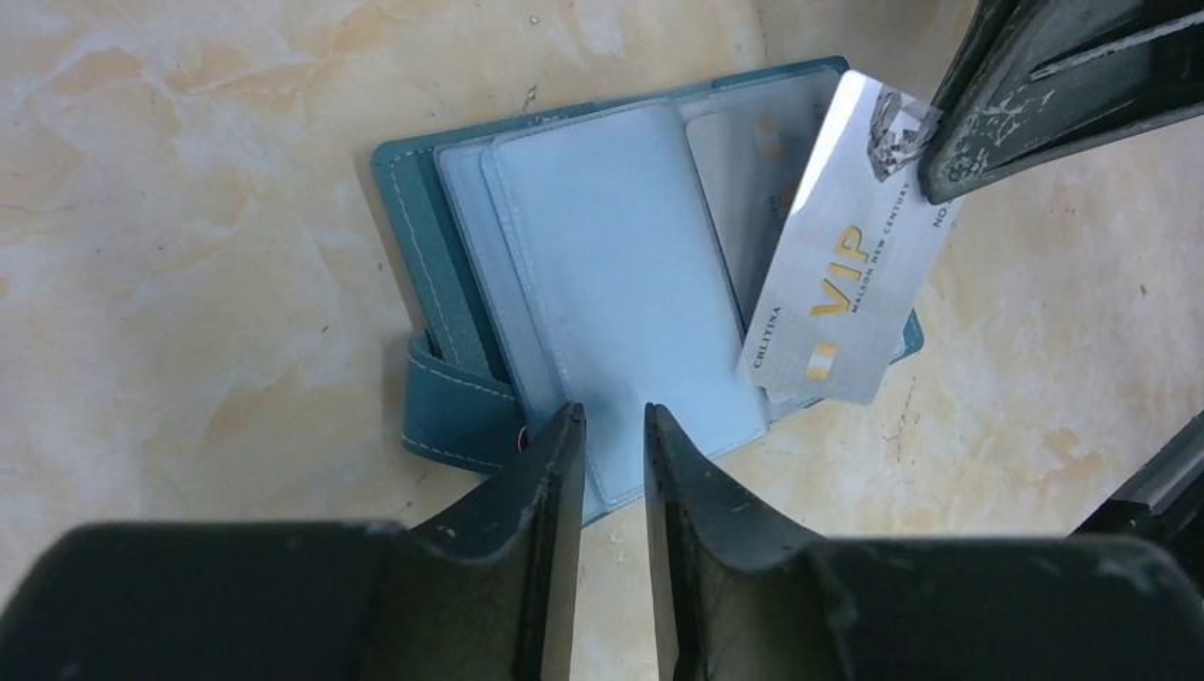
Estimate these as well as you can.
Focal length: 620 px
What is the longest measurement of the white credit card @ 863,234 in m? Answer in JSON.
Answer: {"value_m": 0.086}
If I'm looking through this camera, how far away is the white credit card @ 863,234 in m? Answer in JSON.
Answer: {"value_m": 0.172}
